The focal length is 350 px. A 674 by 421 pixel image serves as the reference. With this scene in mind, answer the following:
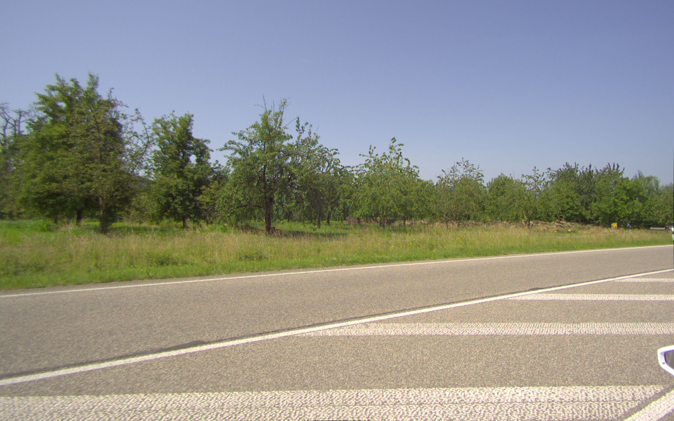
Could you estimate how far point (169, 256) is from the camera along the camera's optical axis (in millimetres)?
9859

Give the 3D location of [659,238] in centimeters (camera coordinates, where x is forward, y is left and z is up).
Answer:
(2279, -2107, -159)

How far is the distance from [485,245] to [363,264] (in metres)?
7.32

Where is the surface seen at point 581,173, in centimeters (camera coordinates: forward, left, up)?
(4775, -3346, 524)

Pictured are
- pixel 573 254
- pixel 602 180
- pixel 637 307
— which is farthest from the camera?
pixel 602 180

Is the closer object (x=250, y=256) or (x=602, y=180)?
(x=250, y=256)

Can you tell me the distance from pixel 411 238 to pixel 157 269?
36.4ft

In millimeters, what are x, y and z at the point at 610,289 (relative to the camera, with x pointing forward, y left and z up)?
(7097, -5571, -1513)

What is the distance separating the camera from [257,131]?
17466 millimetres

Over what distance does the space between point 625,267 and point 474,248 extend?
15.0 ft

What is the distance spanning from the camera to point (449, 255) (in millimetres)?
12409

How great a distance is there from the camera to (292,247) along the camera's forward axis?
1203 cm

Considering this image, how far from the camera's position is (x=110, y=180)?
1416 cm

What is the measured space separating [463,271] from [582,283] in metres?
2.55

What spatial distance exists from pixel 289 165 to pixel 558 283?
1228cm

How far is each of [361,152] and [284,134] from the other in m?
8.42

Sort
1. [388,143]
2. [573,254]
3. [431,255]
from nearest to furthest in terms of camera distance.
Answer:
1. [431,255]
2. [573,254]
3. [388,143]

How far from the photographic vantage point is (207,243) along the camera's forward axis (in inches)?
448

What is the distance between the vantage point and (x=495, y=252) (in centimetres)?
1369

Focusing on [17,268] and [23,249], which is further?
[23,249]

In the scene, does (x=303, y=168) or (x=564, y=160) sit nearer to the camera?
(x=303, y=168)

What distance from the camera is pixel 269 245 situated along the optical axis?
1226 cm

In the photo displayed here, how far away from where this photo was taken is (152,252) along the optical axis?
9.66 m
